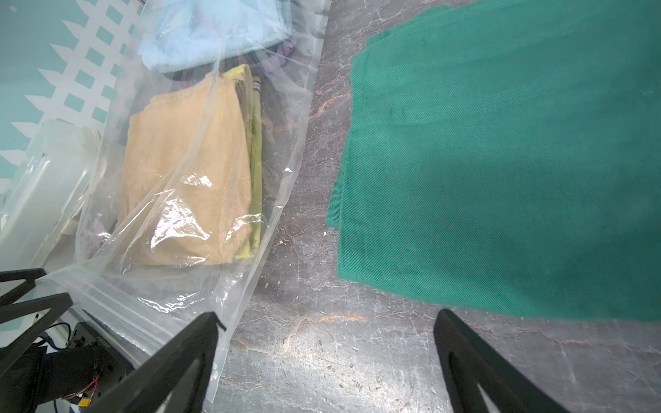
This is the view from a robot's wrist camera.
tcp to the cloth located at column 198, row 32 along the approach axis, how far Roughly 36.7 centimeters.
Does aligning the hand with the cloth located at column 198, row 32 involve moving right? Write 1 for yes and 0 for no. 0
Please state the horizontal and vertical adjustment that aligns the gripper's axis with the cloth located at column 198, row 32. 20.2 centimeters left, 14.6 centimeters up.
